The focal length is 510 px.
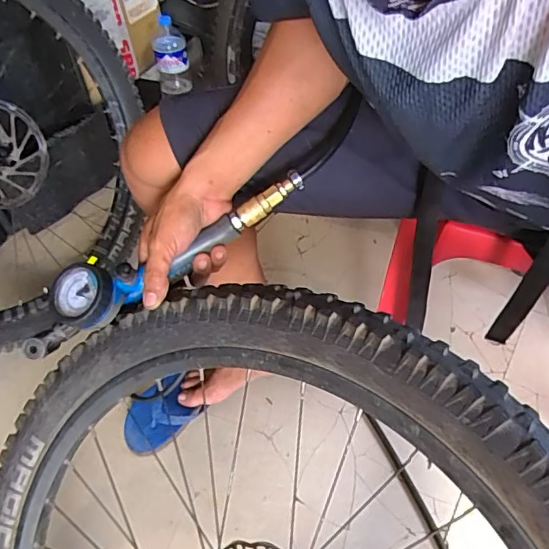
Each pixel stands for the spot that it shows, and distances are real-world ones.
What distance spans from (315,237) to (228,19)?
57.8 cm

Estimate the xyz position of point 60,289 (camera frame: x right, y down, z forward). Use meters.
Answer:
(-0.210, 0.014, 0.500)

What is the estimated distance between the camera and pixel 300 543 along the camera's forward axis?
2.482 ft

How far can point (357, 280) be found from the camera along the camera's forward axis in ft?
3.631

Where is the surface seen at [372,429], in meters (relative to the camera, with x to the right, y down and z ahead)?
(0.168, 0.265, 0.871)

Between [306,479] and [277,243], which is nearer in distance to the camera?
[306,479]

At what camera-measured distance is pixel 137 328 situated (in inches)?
19.49

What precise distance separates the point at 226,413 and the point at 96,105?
0.797 meters

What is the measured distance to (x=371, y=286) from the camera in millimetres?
1096

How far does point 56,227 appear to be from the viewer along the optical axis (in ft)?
3.953

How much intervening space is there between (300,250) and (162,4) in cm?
71.8

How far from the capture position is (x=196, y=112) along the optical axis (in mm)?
539

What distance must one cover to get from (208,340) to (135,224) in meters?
0.705

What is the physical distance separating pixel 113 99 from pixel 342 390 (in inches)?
33.76

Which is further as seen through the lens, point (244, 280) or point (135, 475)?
point (135, 475)

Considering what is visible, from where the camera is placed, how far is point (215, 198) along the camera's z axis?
50.8cm

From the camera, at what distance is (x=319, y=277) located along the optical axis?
3.653 feet

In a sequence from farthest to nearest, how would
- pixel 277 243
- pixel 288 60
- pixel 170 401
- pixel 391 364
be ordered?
pixel 277 243 → pixel 170 401 → pixel 288 60 → pixel 391 364

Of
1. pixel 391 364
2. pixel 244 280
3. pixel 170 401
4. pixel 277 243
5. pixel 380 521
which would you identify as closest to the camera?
pixel 391 364

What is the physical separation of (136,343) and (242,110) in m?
0.248

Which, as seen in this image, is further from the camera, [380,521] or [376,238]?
[376,238]

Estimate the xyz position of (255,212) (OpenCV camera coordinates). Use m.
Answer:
(-0.018, -0.062, 0.507)

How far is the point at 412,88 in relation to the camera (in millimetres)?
279
